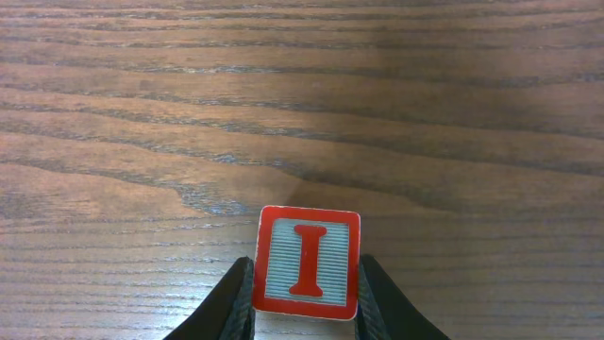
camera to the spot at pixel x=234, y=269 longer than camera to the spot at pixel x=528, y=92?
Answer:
nope
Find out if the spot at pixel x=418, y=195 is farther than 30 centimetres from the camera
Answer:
nope
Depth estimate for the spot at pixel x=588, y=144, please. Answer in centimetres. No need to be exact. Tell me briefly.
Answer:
Measured from the camera, the spot at pixel x=588, y=144 is 12 centimetres away.
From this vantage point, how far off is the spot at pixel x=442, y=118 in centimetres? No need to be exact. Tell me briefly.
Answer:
The spot at pixel x=442, y=118 appears at a camera distance of 12 centimetres.
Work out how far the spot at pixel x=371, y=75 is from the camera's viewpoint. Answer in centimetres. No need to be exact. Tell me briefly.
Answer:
From the lens, the spot at pixel x=371, y=75 is about 13 centimetres away.
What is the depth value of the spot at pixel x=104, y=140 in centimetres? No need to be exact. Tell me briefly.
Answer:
Relative to the camera, the spot at pixel x=104, y=140 sits at a depth of 13 centimetres.
